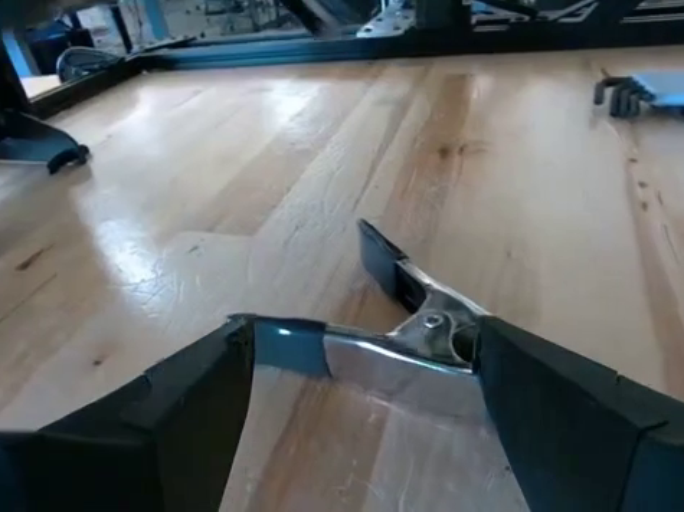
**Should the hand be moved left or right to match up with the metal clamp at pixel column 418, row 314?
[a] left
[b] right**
b

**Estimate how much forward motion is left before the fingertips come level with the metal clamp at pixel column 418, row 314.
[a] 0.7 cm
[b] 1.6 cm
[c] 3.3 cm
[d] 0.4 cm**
c

